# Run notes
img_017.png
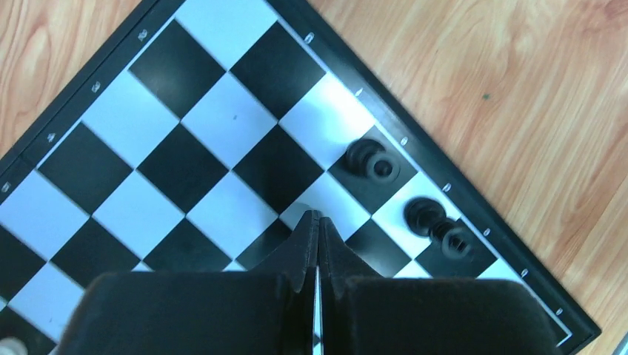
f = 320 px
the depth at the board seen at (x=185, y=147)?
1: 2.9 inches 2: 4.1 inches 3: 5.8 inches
3: 5.8 inches
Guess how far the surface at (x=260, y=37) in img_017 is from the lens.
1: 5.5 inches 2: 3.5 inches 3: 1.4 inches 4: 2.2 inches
1: 5.5 inches
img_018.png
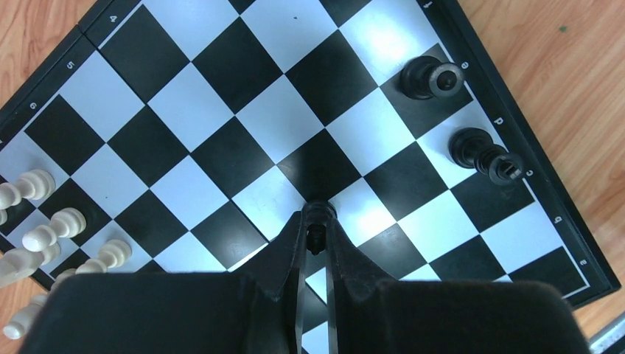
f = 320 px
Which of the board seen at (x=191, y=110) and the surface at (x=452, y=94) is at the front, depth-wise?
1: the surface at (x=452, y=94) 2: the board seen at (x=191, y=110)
1: the surface at (x=452, y=94)
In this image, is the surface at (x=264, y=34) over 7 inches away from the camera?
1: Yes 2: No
2: No
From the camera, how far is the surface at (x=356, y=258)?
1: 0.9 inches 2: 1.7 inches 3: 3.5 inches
3: 3.5 inches
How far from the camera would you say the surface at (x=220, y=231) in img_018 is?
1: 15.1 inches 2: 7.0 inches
2: 7.0 inches
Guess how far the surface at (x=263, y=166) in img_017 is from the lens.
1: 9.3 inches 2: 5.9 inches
2: 5.9 inches
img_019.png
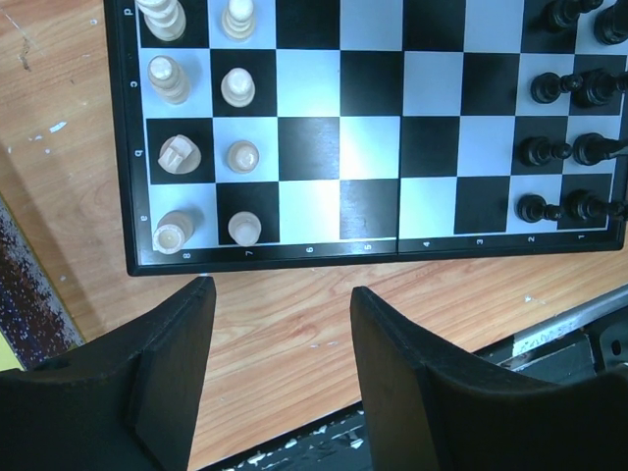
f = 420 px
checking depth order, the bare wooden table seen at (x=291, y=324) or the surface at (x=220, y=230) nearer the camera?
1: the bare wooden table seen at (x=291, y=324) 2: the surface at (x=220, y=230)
2: the surface at (x=220, y=230)
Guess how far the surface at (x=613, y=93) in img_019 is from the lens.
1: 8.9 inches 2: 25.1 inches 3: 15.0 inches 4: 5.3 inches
1: 8.9 inches
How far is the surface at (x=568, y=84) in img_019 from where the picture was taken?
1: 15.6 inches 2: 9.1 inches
2: 9.1 inches
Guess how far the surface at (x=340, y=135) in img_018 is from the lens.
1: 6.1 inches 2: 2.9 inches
1: 6.1 inches
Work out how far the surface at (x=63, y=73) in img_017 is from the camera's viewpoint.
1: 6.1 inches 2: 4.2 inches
1: 6.1 inches
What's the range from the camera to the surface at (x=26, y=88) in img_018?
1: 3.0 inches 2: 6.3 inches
2: 6.3 inches
